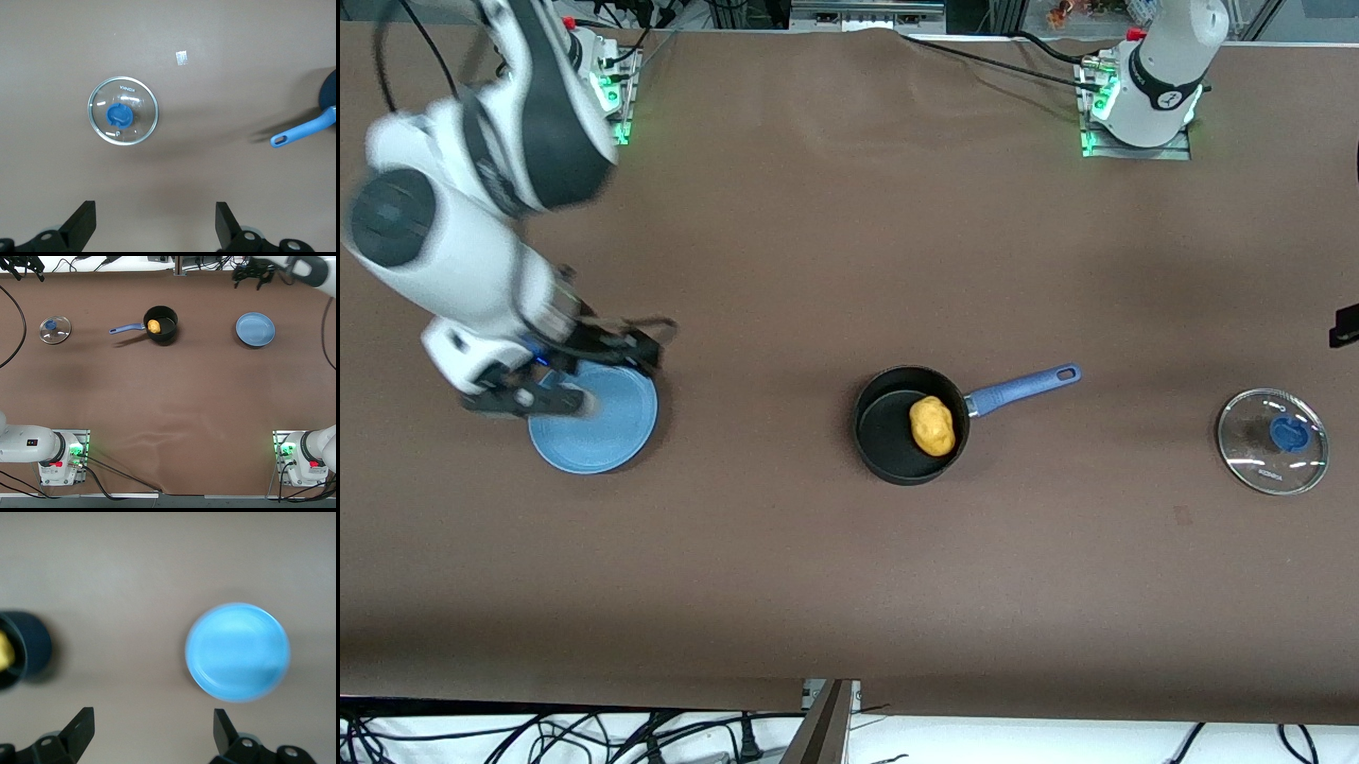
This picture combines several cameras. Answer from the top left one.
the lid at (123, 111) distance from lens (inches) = 17.8
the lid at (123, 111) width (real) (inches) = 6.7
